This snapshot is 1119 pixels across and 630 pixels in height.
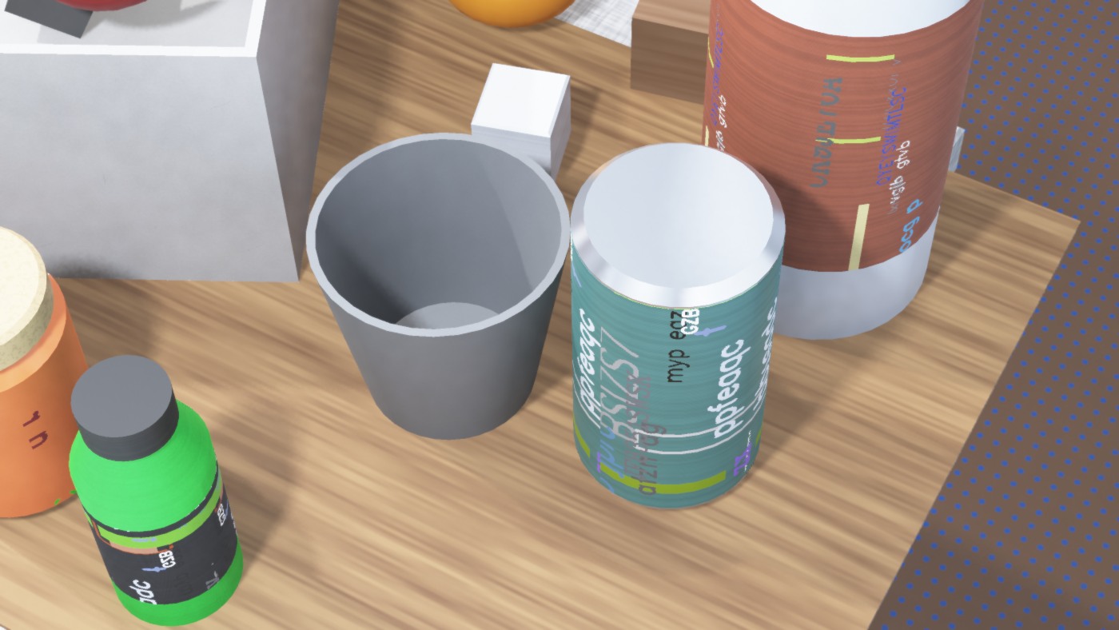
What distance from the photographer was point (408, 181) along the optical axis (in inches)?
27.43

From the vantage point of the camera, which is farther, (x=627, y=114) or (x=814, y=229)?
(x=627, y=114)

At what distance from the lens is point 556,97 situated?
75.9 cm

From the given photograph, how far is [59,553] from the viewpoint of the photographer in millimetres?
680

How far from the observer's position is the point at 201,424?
62.0 centimetres

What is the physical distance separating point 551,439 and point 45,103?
0.21 metres

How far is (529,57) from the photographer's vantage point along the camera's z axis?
82.0cm

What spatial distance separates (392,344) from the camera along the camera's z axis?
64.5 centimetres

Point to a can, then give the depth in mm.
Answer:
(672, 321), 598 mm

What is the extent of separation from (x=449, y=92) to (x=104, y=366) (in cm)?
25.1

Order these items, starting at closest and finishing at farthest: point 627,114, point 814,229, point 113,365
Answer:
point 113,365 < point 814,229 < point 627,114

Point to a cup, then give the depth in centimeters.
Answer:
(442, 269), 72.7 centimeters

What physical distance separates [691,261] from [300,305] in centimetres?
20.0

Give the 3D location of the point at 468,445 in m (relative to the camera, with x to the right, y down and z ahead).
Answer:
(-0.032, 0.046, 0.704)

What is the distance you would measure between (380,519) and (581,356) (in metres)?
0.10

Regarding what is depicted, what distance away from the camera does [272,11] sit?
683 millimetres

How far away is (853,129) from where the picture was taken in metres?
0.64

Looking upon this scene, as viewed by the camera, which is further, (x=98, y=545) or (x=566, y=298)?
(x=566, y=298)

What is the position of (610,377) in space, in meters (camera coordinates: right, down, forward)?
(0.016, 0.020, 0.633)
